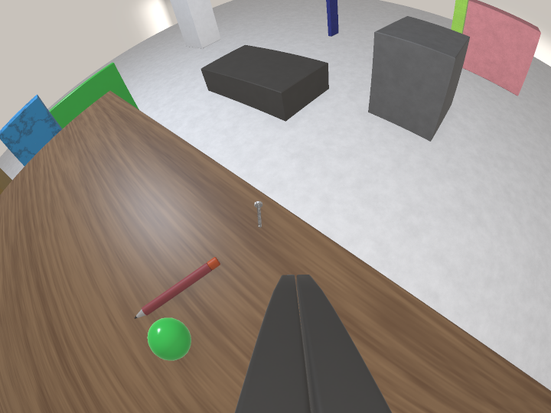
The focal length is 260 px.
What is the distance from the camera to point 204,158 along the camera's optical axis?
376 mm

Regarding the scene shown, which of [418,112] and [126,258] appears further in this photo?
[418,112]

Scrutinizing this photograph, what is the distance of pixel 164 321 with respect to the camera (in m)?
0.211

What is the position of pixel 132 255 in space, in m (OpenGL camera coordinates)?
(-0.183, -0.063, -0.299)

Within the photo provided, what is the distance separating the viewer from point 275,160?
1320mm

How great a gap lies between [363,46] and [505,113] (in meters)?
1.368

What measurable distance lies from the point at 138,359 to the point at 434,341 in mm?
302

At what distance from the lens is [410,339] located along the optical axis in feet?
0.665

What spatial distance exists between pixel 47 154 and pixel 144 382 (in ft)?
2.149

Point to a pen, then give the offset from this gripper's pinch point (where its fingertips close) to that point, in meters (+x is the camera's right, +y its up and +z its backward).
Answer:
[179,287], offset (-0.113, -0.045, -0.113)

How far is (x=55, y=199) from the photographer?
1.295 feet

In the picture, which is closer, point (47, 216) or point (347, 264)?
point (347, 264)

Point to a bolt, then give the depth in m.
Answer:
(259, 212), 0.300 m

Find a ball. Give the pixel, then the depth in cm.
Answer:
(169, 339), 19.8 cm

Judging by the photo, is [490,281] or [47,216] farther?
[490,281]

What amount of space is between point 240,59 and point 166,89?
806 millimetres

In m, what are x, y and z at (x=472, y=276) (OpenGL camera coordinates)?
(0.796, -0.283, -0.832)

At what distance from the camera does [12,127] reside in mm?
785

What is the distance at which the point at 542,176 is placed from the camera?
100.5cm

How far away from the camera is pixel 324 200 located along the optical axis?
3.753ft
